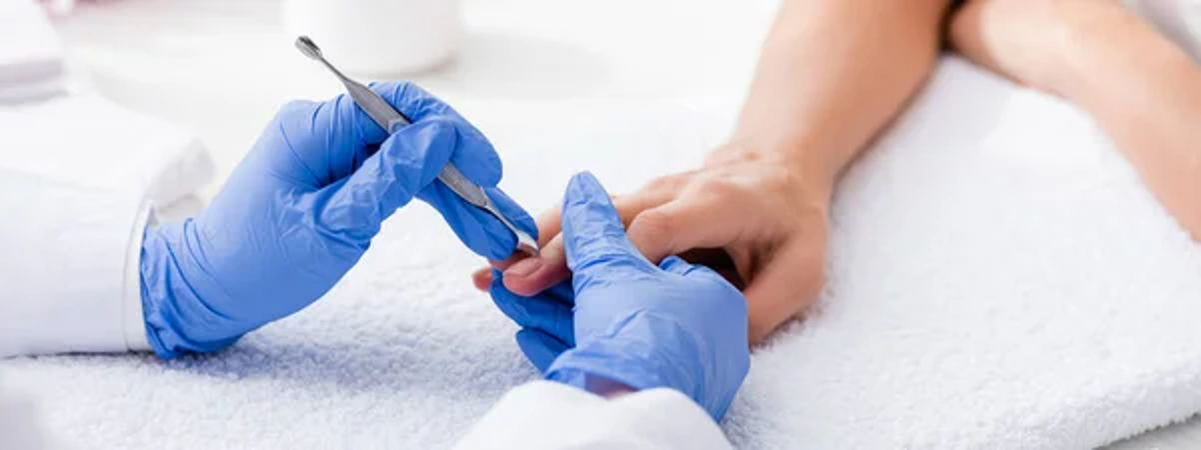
**What depth would a depth sensor at the camera report for the blue latex glove at (x=313, y=217)?**
95 cm

